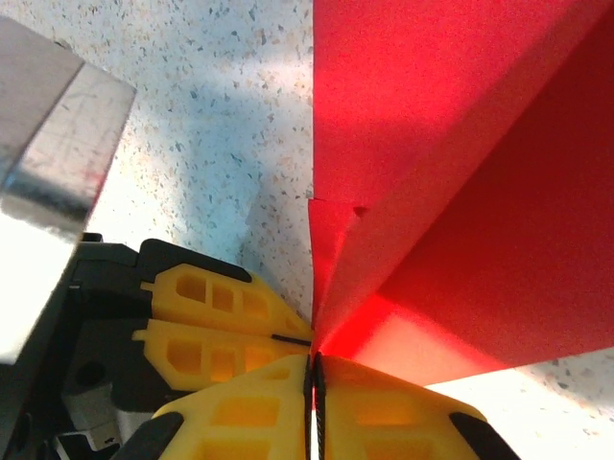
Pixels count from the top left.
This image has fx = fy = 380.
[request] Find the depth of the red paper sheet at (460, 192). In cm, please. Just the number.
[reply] 8.8
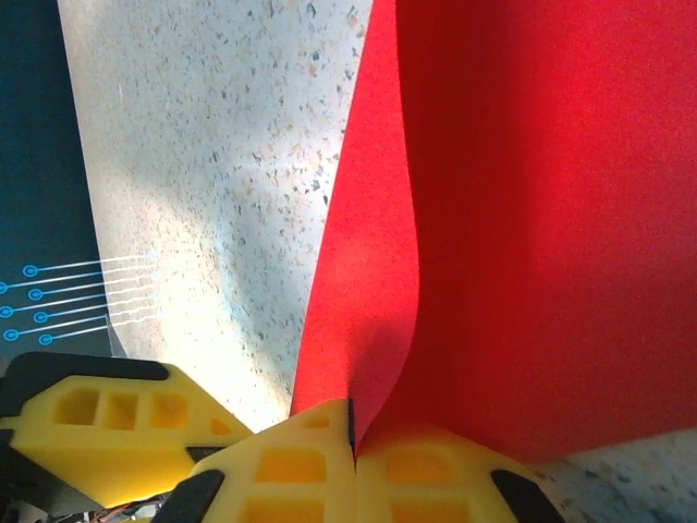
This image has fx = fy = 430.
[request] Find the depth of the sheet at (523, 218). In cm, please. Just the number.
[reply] 6.2
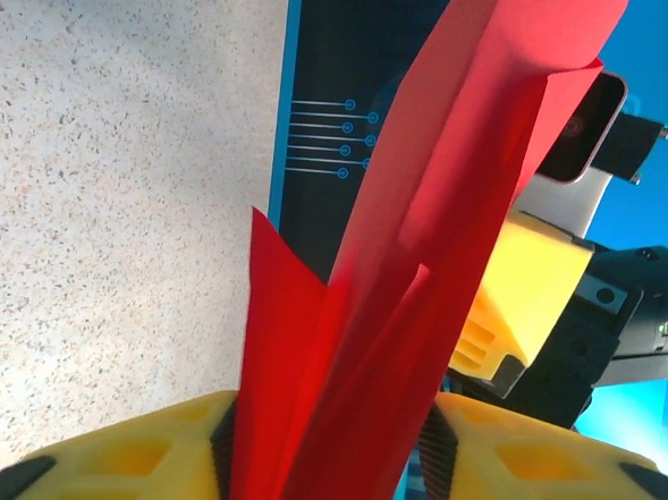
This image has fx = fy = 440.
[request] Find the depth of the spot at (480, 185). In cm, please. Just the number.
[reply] 8.5
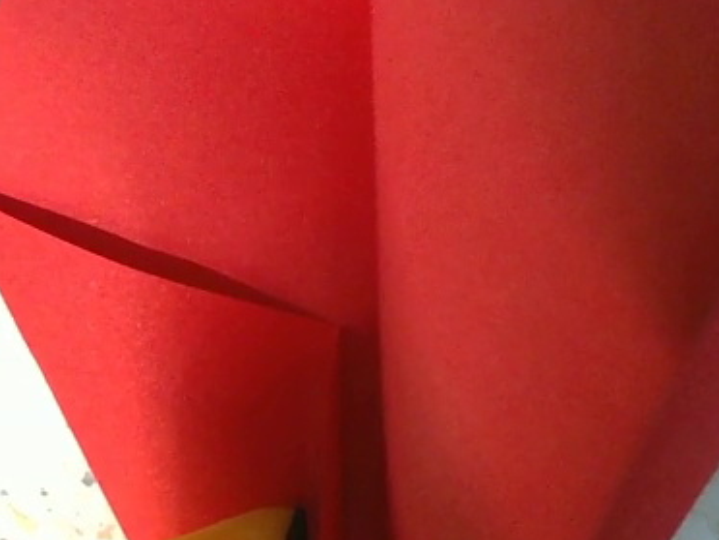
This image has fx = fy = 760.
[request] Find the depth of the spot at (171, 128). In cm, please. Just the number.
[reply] 8.0
